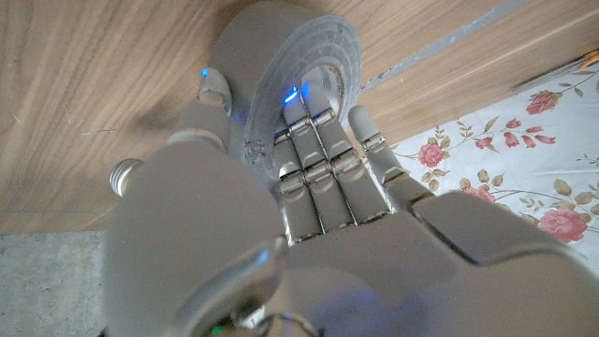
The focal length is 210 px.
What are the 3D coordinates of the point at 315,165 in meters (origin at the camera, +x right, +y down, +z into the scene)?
(0.008, -0.007, 0.109)

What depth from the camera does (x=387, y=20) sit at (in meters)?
0.19

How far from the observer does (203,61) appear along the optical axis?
0.19m

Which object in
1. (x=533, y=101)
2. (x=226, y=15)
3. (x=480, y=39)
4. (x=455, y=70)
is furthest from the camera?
(x=533, y=101)

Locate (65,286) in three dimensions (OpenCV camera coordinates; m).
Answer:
(-0.727, 0.307, 0.642)

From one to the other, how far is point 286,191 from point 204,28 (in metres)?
0.15

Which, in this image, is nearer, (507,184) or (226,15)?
(226,15)

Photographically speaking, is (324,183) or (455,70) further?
(455,70)

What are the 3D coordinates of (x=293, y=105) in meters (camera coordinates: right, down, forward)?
(-0.004, -0.039, 0.120)

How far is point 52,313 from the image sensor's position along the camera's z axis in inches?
24.16

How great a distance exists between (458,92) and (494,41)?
10.1cm

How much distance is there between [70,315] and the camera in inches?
25.15

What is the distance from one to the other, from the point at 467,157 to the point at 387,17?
1.312 ft

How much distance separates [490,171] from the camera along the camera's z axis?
43.8 cm

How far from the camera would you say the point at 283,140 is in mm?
124

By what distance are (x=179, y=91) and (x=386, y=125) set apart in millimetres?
343

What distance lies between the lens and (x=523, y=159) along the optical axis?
0.41 metres

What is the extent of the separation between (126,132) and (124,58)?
116mm

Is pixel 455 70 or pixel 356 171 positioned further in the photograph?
pixel 455 70

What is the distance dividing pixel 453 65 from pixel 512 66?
0.368 ft

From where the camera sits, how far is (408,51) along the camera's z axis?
22.9 centimetres

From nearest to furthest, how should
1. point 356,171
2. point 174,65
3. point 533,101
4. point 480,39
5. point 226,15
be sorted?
point 356,171, point 226,15, point 174,65, point 480,39, point 533,101

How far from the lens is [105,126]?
0.25 metres
